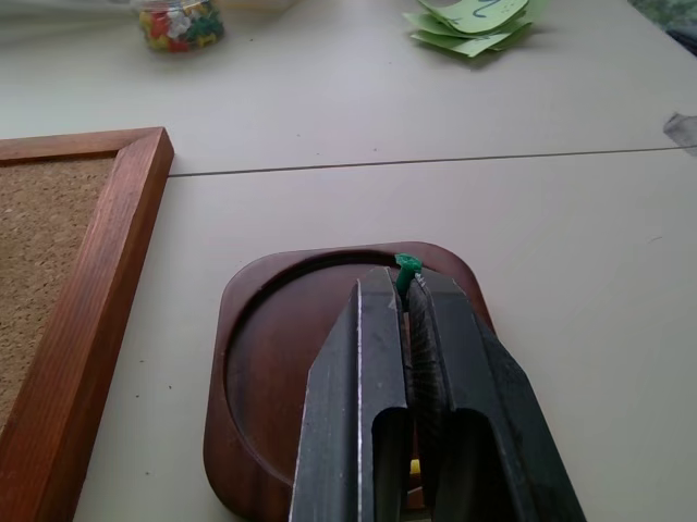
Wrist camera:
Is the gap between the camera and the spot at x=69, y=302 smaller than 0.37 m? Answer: Yes
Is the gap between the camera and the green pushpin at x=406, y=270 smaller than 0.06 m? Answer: No
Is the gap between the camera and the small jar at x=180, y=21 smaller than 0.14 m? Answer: No
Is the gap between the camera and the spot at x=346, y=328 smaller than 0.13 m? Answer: Yes
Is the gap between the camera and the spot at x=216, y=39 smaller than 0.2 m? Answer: No
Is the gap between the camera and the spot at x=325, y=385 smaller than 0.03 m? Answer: No
